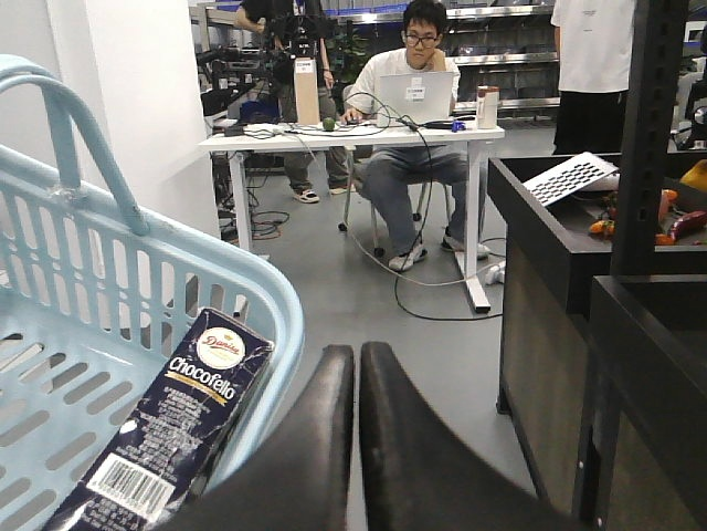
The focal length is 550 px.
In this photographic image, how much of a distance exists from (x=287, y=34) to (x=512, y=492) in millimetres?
2829

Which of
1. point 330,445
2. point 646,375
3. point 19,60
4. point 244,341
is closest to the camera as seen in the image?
point 330,445

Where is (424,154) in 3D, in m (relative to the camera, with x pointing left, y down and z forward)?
(-0.344, -0.444, 2.612)

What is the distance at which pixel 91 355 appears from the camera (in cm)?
38.6

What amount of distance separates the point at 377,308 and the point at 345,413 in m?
2.267

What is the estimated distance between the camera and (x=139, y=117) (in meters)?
2.033

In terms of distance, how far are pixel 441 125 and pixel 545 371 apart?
1.362 metres

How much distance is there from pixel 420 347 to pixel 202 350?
70.23 inches

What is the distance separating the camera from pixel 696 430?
506mm

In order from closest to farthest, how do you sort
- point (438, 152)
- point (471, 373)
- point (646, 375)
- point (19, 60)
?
point (19, 60)
point (646, 375)
point (471, 373)
point (438, 152)

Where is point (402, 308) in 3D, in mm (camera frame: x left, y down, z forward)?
(-213, 260, 2334)

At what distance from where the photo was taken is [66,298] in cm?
38.2

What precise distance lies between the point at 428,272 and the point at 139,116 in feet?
4.888

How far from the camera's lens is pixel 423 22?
100.84 inches

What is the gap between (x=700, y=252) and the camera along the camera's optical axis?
788 millimetres

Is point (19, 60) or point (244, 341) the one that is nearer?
point (19, 60)

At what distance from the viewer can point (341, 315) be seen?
7.491 ft

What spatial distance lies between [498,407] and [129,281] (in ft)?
4.890

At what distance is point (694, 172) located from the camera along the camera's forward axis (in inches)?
50.79

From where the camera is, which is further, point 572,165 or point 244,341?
point 572,165

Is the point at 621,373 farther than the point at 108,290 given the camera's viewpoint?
Yes

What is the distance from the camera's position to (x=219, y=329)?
28.3 cm

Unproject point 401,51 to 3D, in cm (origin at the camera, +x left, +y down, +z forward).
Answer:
(-24.6, -99.1, 277.6)
